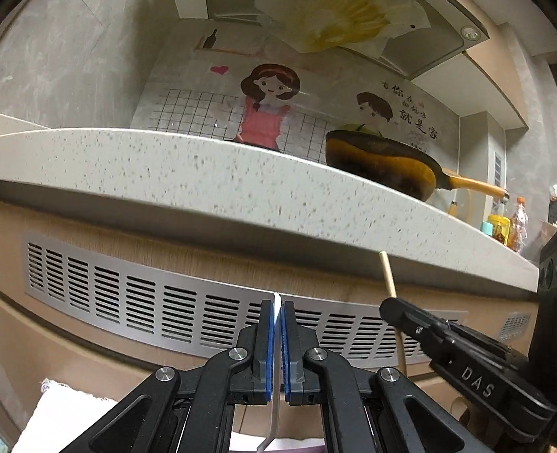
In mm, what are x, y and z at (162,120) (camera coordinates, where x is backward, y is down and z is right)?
(-670, -364, -387)

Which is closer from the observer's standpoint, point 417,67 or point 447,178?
point 447,178

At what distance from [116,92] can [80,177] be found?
0.61 m

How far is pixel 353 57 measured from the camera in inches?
29.19

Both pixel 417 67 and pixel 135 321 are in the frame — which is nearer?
pixel 135 321

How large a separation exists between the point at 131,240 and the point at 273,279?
0.410 ft

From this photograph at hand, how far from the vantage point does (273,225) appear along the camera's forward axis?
0.16 meters

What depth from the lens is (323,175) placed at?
164 mm

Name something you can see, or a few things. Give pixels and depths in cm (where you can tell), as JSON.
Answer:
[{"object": "thin white utensil handle", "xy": [277, 303]}, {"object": "slotted metal vent panel", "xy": [151, 303], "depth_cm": 17.5}, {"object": "worktop", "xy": [183, 165], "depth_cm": 14.8}, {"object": "dark pan", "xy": [382, 158], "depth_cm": 41.5}]

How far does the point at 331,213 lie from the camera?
0.550ft

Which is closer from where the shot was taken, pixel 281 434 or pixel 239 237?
pixel 239 237

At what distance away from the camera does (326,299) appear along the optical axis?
0.20 metres

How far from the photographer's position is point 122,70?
468mm

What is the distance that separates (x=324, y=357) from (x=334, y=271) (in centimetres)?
12.8

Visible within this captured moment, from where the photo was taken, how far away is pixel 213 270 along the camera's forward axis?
7.19 inches

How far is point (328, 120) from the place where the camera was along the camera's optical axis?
76.0 cm

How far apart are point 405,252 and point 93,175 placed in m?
0.26

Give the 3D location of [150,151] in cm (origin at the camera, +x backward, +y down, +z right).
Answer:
(-14.2, -5.4, -8.9)
